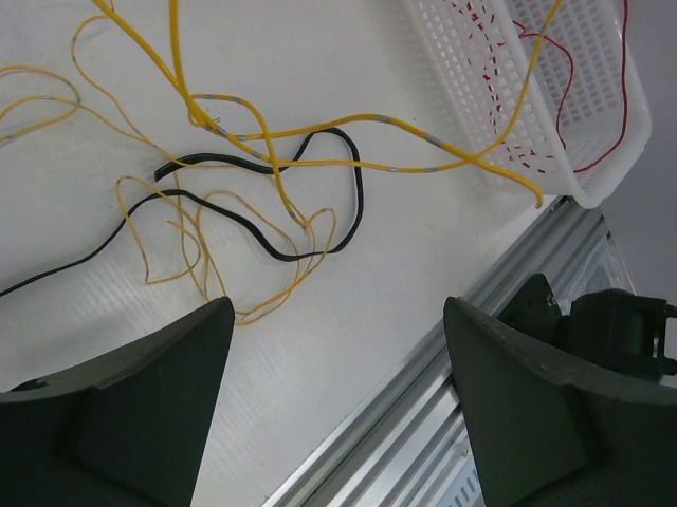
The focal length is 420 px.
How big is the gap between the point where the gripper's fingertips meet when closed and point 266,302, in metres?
0.174

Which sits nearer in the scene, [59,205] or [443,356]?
[59,205]

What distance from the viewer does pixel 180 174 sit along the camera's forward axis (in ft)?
0.953

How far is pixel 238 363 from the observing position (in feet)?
0.972

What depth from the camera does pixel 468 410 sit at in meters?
0.124

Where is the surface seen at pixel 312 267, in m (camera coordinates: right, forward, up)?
(-0.023, 0.340, -0.006)

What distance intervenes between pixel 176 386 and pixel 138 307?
187 mm

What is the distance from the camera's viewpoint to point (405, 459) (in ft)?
1.209

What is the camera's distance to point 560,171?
15.31 inches

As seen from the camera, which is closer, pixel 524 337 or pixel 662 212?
pixel 524 337

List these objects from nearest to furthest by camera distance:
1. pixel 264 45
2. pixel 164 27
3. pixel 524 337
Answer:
pixel 524 337 < pixel 164 27 < pixel 264 45

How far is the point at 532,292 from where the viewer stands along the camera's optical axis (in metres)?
0.500

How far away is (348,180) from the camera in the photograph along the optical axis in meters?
0.373

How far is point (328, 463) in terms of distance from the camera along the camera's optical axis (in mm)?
327

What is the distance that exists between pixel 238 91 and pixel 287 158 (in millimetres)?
63

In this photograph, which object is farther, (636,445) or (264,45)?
(264,45)

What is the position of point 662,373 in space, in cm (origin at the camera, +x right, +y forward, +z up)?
(25.3, 32.2, -8.9)

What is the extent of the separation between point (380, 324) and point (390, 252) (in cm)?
6.8

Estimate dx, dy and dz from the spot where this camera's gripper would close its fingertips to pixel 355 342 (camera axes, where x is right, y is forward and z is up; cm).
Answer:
(1.5, 20.6, -5.4)

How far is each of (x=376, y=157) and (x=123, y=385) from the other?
34.8cm

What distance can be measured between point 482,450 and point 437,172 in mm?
367

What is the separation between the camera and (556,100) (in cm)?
56.0

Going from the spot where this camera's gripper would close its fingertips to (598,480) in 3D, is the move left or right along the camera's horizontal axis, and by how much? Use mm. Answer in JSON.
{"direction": "right", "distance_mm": 41}

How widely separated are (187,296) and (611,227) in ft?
2.055

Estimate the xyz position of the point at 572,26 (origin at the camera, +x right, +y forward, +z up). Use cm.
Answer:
(29.3, 51.8, 29.5)

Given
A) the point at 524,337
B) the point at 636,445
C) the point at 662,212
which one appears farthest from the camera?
the point at 662,212

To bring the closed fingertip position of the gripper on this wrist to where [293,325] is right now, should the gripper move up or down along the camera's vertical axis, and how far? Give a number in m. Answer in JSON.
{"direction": "down", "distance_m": 0.034}
